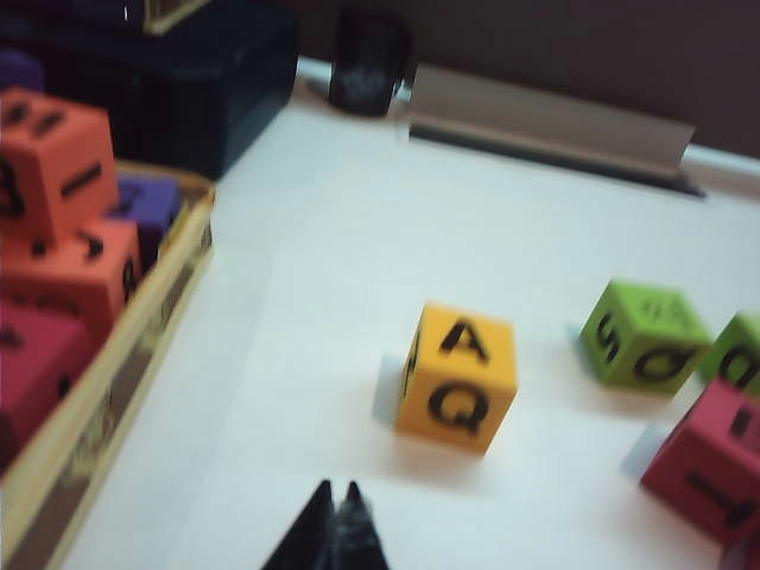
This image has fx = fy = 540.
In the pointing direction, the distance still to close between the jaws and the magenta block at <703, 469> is 5.0 inches.
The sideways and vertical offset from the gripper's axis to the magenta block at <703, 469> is 6.4 inches to the right and 5.1 inches down.
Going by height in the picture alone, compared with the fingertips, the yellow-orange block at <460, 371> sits higher.
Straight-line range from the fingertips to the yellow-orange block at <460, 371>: 6.7 inches.
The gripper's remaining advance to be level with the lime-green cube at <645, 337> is 8.1 inches.
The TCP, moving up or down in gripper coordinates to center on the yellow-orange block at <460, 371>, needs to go 3.2 inches down.
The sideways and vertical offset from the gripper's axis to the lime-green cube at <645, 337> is 6.3 inches to the right and 4.1 inches down.
